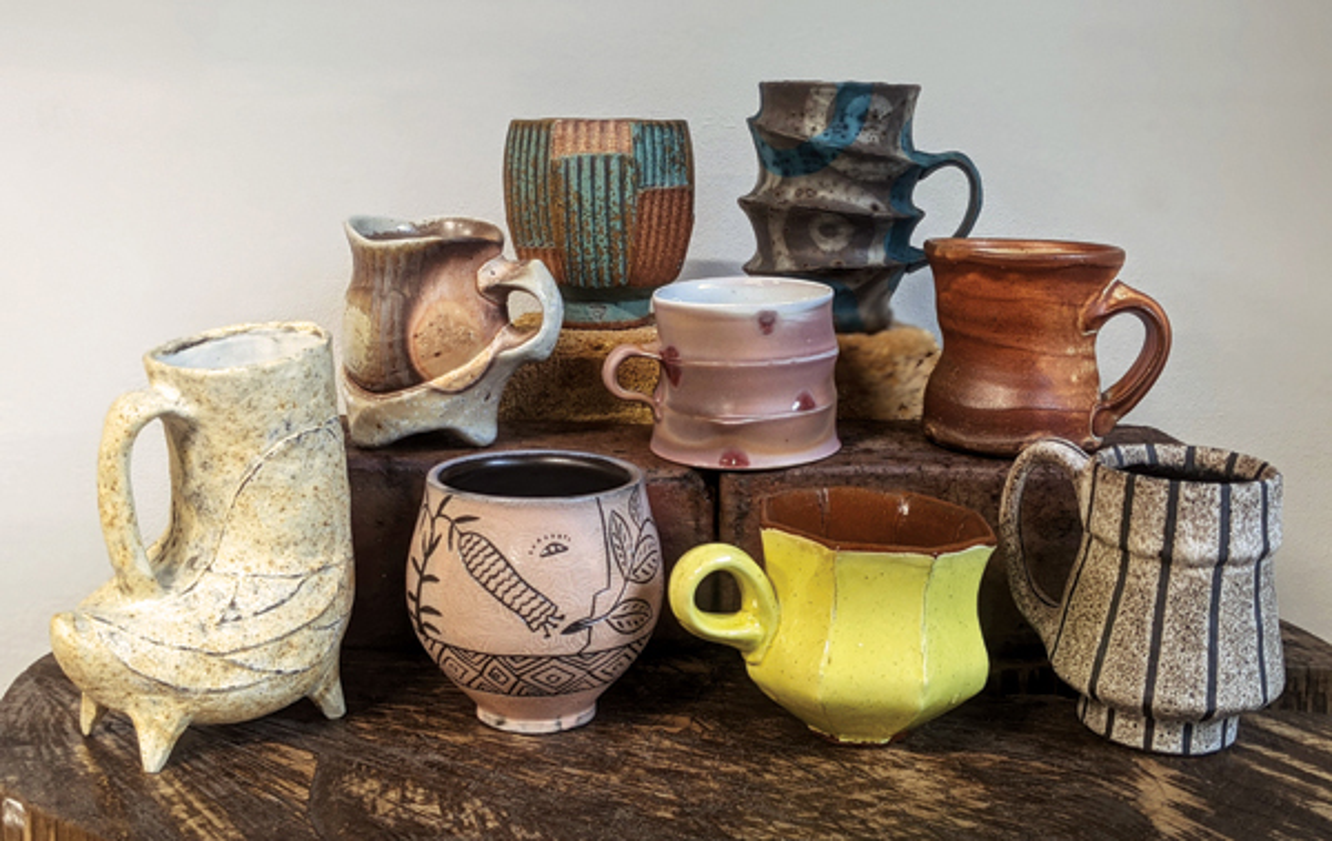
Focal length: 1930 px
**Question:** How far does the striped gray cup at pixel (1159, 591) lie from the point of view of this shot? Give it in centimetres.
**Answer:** It's 69.8 centimeters away.

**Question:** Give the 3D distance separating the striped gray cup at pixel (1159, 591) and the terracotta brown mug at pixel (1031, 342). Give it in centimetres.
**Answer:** Close to 13.0 centimeters.

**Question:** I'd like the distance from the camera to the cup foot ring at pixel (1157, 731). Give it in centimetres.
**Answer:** Looks like 71.9 centimeters.

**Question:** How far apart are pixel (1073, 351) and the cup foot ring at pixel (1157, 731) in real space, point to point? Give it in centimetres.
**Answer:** Best guess: 16.0 centimeters.

